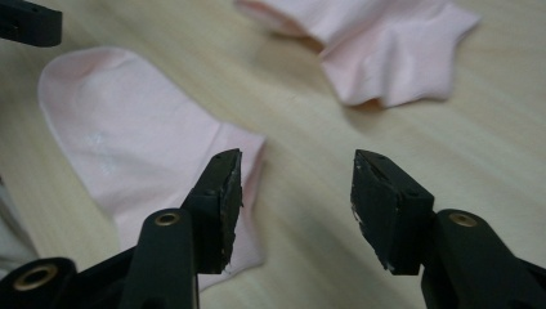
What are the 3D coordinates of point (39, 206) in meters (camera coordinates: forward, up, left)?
(0.169, -0.032, 0.142)

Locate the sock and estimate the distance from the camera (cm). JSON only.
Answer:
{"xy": [128, 129], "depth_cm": 17.6}

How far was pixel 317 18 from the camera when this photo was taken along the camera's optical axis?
14.8 centimetres

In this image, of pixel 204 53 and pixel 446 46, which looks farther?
pixel 204 53

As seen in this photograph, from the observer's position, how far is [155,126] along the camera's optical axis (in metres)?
0.17

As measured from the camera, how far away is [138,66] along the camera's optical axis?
0.20 metres

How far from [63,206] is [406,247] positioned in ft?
0.61

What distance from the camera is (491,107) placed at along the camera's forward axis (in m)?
0.14

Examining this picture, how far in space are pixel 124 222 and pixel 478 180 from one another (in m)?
0.18

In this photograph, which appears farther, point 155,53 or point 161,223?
point 155,53

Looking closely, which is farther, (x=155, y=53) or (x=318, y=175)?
(x=155, y=53)

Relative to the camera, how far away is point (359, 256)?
0.416 ft

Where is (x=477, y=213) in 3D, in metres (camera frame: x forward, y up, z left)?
(0.125, -0.027, -0.092)

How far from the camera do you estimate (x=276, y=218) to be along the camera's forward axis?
140 millimetres

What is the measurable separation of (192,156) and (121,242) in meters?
0.06

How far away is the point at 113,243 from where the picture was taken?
151mm

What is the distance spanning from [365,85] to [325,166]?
0.05 m

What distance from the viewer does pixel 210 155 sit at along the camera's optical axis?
0.16 metres
